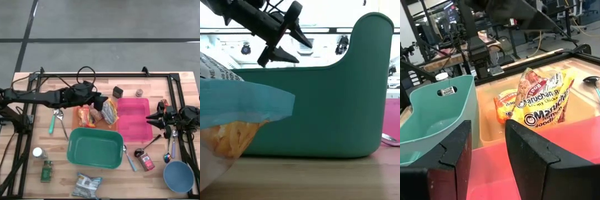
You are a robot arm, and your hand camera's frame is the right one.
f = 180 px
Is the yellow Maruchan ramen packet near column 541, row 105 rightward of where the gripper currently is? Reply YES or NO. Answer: YES.
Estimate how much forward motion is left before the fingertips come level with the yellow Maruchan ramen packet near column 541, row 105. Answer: 162 mm.
